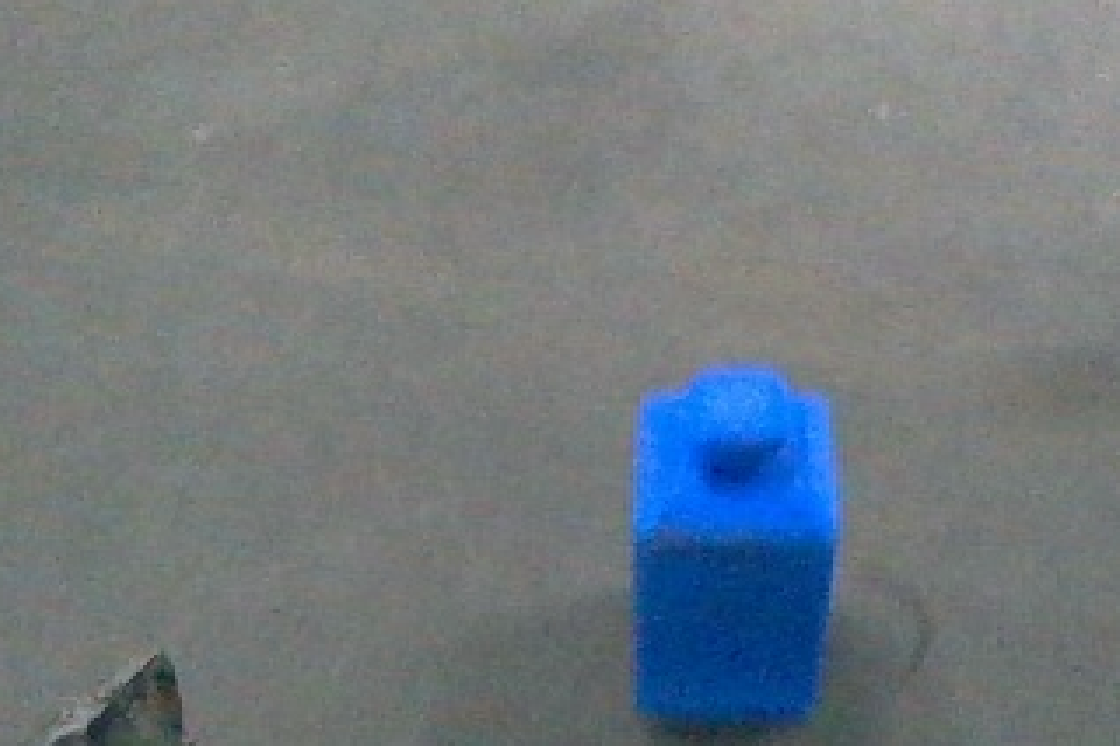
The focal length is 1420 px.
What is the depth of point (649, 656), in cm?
34.6
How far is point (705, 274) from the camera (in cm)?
50.9
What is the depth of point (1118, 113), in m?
0.597
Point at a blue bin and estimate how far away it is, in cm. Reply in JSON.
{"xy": [733, 450], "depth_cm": 31.7}
